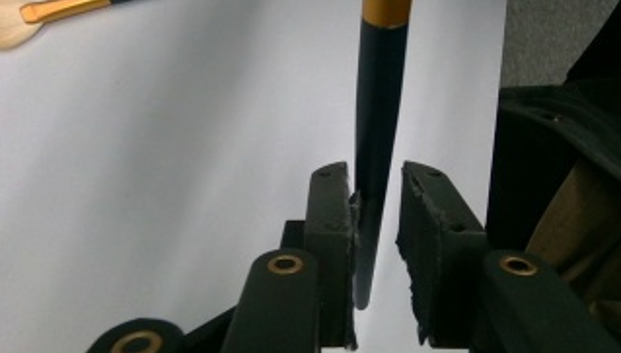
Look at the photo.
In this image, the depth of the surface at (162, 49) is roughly 20 centimeters.
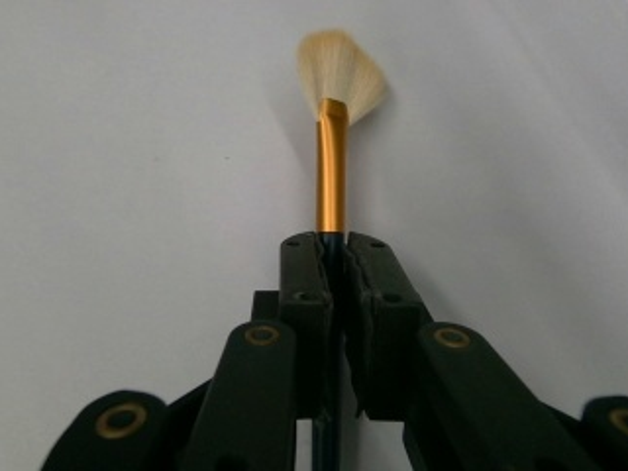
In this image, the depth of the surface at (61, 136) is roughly 13 centimeters.
